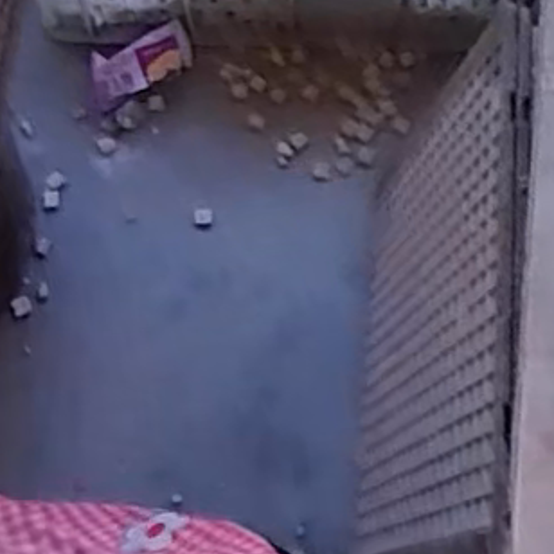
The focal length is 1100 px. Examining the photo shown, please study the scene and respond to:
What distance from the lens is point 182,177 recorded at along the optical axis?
42.36 inches

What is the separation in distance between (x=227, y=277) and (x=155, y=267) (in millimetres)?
69

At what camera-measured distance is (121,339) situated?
3.340 ft

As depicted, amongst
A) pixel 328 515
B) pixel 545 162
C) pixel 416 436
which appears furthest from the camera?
pixel 328 515

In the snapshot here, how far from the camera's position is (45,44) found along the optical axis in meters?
1.073

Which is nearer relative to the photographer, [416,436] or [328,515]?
[416,436]

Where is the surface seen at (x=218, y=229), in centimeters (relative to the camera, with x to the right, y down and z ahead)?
(-5.6, -4.6, 105.8)

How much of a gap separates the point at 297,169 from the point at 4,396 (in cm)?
35.4

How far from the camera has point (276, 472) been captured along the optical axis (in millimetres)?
975

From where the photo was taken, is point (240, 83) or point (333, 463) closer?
point (333, 463)

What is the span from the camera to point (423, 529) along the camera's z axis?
2.493 ft

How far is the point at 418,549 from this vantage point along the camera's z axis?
0.758 metres

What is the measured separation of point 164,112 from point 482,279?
46.2 cm

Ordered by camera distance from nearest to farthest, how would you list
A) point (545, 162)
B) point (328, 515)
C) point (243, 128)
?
point (545, 162)
point (328, 515)
point (243, 128)

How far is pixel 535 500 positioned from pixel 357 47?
2.353 feet

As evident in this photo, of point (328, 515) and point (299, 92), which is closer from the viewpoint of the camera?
point (328, 515)

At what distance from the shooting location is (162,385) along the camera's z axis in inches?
39.50

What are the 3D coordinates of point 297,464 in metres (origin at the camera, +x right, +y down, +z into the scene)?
(0.018, 0.162, 0.975)

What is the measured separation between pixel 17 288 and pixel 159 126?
21.4 centimetres

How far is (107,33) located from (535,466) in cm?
73.9

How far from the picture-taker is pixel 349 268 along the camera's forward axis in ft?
3.459

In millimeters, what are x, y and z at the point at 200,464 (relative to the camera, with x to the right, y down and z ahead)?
(-67, 164, 979)

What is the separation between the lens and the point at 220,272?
1.045 m
